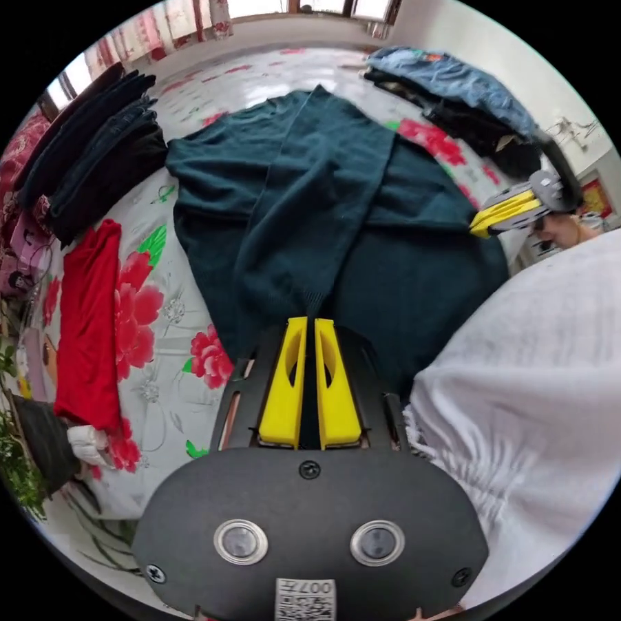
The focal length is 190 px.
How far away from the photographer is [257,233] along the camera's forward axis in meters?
0.24

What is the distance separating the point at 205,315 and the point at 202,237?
11.3cm

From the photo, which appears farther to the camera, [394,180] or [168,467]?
[394,180]

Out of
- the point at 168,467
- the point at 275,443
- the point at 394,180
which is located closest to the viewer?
the point at 275,443

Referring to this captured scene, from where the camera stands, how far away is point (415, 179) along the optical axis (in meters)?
0.28

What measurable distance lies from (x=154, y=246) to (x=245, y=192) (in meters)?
0.17

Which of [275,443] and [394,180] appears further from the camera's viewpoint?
[394,180]

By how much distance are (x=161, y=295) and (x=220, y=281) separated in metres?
0.10

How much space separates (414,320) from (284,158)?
319mm

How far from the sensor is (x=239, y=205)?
0.24 m

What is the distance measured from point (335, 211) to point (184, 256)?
0.23 metres

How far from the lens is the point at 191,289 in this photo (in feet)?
0.78

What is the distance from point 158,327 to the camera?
0.23 m

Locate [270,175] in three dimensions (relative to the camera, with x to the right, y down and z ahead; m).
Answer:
(-0.060, -0.204, 0.251)

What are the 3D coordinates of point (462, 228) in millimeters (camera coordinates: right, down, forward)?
(250, -139, 246)

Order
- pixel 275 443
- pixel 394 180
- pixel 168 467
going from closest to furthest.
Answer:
1. pixel 275 443
2. pixel 168 467
3. pixel 394 180

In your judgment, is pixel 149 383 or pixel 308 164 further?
pixel 308 164

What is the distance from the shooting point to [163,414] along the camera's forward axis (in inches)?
7.91

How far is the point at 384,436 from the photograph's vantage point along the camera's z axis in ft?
0.19

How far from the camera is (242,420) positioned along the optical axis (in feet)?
0.21

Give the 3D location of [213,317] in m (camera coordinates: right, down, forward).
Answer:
(-0.121, 0.008, 0.224)

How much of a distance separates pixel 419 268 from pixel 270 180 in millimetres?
254

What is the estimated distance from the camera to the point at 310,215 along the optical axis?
26.0 centimetres
